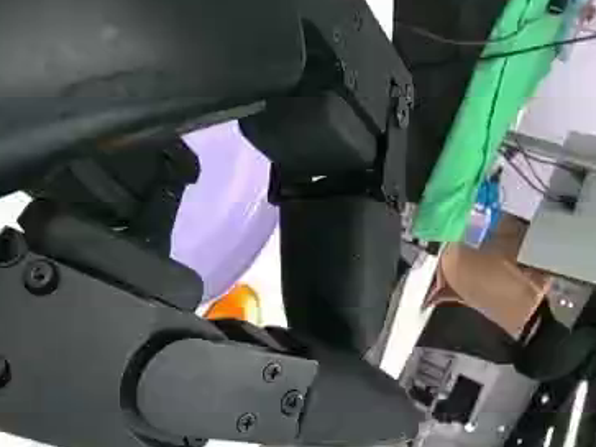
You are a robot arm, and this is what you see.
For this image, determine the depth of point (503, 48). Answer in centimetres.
roughly 83 centimeters
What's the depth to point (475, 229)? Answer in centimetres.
roughly 137 centimeters
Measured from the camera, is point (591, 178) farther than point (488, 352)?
no
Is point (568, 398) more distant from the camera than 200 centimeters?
yes
